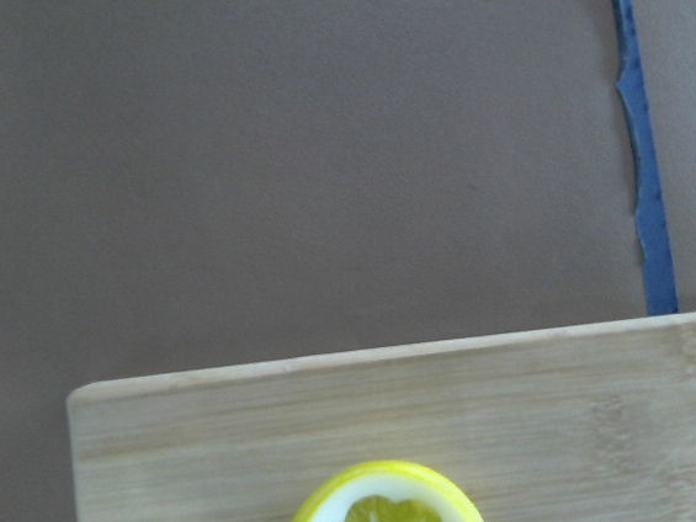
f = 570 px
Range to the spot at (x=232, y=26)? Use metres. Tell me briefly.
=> That's 0.188 m.
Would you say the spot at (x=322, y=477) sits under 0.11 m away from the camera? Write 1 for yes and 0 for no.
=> 0
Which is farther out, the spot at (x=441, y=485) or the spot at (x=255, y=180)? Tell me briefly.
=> I'd go with the spot at (x=255, y=180).
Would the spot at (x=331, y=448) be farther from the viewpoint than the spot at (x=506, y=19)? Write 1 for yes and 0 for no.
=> 0
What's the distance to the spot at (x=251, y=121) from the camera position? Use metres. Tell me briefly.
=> Depth: 0.187 m.
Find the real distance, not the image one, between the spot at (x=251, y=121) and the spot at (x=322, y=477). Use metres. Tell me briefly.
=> About 0.113 m.
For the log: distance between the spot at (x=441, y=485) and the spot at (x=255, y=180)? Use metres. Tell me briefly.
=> Somewhere around 0.108 m.
